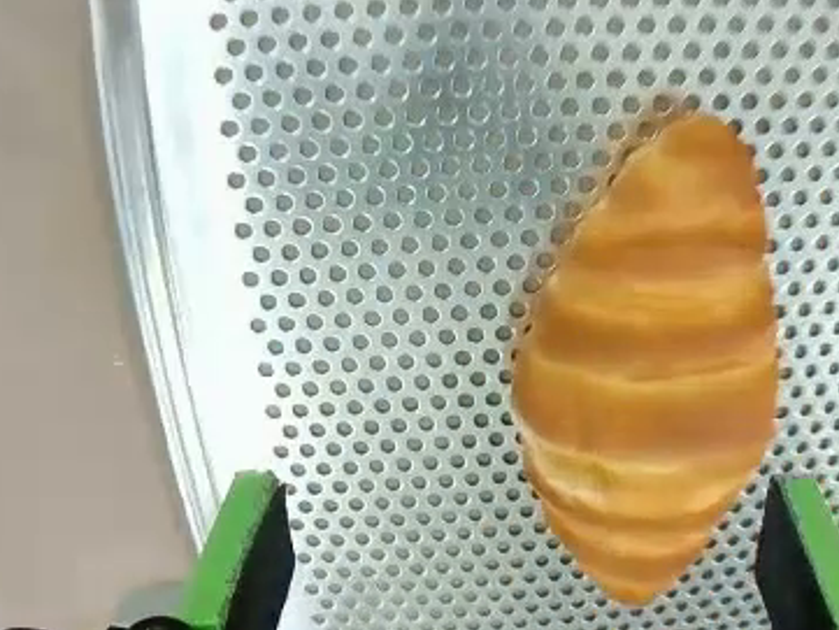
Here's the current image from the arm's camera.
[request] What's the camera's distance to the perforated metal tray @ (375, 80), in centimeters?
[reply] Roughly 20.8cm.
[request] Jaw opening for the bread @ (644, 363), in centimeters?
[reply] 6.6cm
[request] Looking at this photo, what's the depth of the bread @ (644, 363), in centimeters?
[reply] Around 19.6cm.
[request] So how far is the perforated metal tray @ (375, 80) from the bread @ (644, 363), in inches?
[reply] 3.8in
